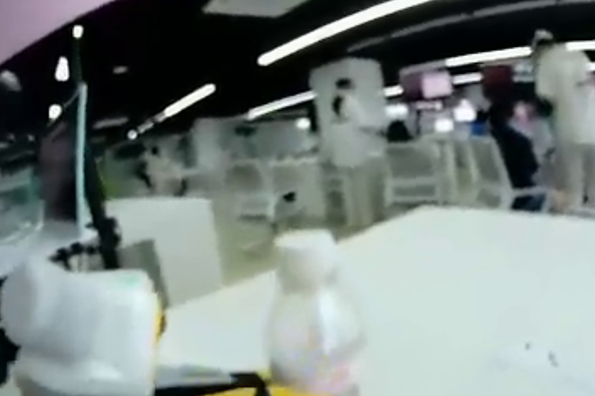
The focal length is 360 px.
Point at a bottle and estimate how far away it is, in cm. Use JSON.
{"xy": [312, 319], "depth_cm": 17.6}
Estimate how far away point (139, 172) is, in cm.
501.5
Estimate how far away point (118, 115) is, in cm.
523.2
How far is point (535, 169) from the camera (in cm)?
165.0
